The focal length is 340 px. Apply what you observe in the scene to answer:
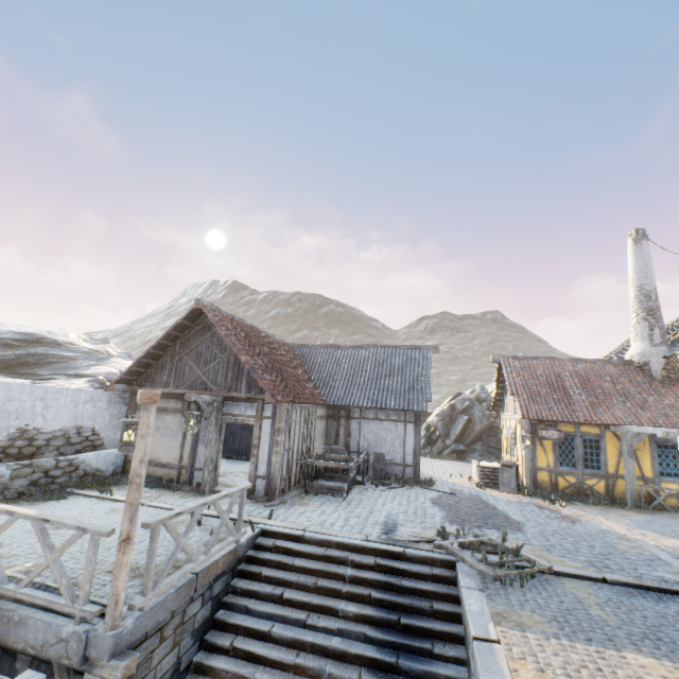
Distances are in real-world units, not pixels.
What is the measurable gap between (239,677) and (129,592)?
7.76 ft

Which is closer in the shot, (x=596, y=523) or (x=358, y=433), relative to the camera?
(x=596, y=523)

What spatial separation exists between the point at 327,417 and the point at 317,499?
4941 millimetres

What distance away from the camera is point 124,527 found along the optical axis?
4.43m

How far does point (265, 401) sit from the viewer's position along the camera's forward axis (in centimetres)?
982

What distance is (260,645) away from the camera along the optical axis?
5969mm

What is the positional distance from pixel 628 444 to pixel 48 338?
31.8 metres

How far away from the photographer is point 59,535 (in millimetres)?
6906

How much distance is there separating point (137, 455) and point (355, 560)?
5036 millimetres

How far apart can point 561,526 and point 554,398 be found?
20.2ft

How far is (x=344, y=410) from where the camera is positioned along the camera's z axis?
1550cm

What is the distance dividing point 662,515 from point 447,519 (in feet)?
27.5

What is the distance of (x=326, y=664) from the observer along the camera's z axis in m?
5.63

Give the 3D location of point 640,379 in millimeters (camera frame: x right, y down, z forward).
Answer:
(12881, 1704, 14539)

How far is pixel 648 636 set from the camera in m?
4.95

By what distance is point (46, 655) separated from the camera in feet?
14.0

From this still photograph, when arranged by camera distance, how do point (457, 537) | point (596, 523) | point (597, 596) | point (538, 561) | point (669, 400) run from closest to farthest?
1. point (597, 596)
2. point (538, 561)
3. point (457, 537)
4. point (596, 523)
5. point (669, 400)

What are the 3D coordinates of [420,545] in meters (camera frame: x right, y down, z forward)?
(1.78, 4.53, 7.46)

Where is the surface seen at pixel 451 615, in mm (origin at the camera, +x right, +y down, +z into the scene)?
(2023, 4996, 6137)

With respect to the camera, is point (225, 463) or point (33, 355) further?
point (33, 355)

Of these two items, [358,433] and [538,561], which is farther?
[358,433]

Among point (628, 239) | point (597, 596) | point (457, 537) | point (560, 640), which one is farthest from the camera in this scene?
point (628, 239)

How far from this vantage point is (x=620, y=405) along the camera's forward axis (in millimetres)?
13625
